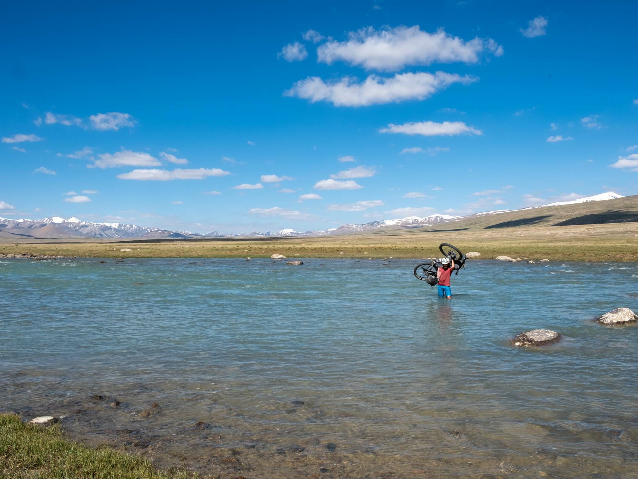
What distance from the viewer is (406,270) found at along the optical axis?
54103 millimetres

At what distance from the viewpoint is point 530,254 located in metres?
71.9

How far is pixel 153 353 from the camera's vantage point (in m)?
16.3

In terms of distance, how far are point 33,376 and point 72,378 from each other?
3.98 ft

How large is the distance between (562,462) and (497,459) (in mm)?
1141

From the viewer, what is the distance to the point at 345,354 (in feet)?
52.8

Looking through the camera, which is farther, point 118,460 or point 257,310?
point 257,310

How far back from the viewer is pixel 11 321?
22840 mm

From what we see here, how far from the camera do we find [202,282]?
42.7m

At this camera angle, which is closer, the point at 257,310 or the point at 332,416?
the point at 332,416

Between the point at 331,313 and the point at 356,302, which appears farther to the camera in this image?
the point at 356,302

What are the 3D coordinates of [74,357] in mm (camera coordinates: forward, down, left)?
(15753, 4158, 8578)

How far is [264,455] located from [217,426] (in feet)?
6.09

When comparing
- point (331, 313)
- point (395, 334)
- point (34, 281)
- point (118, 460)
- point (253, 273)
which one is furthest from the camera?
point (253, 273)

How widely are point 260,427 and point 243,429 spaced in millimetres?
375

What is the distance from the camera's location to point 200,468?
7.76m

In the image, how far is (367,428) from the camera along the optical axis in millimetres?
9630

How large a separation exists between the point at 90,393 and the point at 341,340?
9.48 metres

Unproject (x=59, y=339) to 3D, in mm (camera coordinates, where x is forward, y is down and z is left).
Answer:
(18661, 4179, 10754)

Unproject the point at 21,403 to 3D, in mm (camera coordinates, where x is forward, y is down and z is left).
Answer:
(11032, 4025, 7301)

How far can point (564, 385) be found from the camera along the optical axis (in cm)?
1240

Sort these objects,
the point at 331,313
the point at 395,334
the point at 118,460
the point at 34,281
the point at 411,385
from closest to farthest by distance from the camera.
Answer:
the point at 118,460 < the point at 411,385 < the point at 395,334 < the point at 331,313 < the point at 34,281

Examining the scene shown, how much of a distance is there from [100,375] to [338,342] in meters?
8.55
